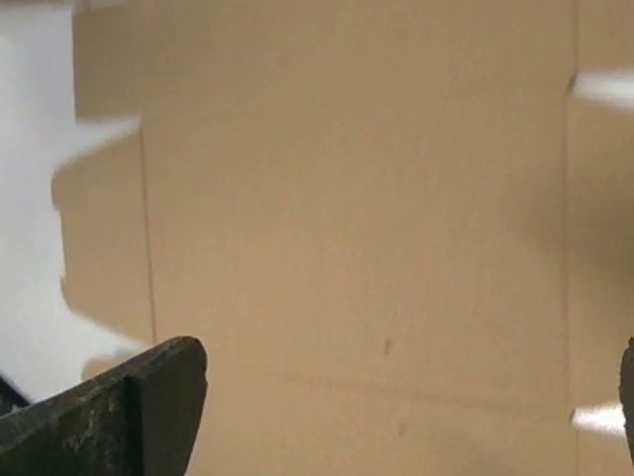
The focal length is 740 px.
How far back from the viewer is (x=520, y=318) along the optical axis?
200mm

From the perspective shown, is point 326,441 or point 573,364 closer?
point 573,364

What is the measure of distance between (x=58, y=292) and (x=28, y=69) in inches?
3.80

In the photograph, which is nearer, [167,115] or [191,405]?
[191,405]

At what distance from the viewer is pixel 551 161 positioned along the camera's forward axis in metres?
0.19

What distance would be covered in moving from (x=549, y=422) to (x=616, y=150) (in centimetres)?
7.7

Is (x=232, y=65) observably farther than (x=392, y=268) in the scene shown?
Yes

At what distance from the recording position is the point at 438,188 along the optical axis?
21.4 cm

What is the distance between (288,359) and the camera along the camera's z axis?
259 mm

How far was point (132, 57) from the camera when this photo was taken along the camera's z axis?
0.970 feet

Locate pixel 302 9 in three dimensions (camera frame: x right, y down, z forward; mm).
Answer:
(-4, -72, 240)

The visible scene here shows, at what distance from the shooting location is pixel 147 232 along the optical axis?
0.30 metres

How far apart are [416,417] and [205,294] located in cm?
9.7

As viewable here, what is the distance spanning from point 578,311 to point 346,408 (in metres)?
0.09

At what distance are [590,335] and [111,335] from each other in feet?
0.68

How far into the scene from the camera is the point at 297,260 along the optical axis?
25.2 cm

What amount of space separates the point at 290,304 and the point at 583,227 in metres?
0.11

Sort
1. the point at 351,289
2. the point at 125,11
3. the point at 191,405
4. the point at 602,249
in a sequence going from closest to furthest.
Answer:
the point at 191,405 < the point at 602,249 < the point at 351,289 < the point at 125,11

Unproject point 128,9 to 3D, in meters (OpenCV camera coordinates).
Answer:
(-0.068, -0.085, 0.294)

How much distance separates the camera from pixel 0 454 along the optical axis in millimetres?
91

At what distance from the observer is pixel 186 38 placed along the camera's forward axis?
27.5 cm

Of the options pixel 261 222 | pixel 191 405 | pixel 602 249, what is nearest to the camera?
pixel 191 405

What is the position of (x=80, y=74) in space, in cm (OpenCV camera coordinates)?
(-9.2, -6.5, 31.8)
